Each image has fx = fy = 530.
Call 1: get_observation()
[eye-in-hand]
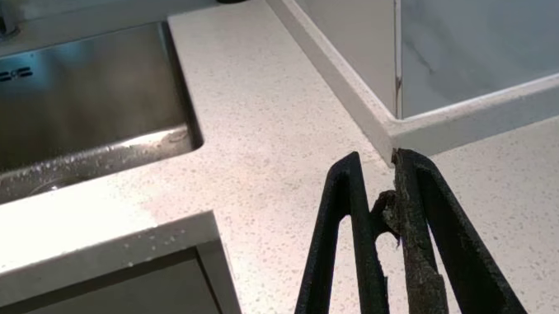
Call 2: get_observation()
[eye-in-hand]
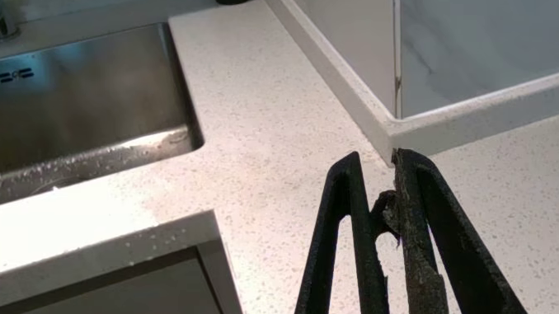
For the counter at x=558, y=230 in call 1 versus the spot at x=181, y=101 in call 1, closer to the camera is the counter at x=558, y=230 in call 1.
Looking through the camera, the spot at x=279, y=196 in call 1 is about 51.6 centimeters away.
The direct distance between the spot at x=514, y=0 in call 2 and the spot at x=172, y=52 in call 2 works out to 57.1 centimeters.
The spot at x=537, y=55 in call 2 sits 51.0 centimeters from the camera.
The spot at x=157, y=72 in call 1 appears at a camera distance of 94.2 centimeters.
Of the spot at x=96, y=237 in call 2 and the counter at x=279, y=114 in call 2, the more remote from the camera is the counter at x=279, y=114 in call 2.
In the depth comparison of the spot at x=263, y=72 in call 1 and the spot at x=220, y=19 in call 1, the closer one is the spot at x=263, y=72 in call 1.
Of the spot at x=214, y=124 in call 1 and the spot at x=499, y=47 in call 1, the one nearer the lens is the spot at x=499, y=47 in call 1.
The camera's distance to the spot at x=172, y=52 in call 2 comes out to 89.1 centimeters.
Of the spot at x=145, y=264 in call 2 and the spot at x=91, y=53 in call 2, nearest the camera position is the spot at x=145, y=264 in call 2.
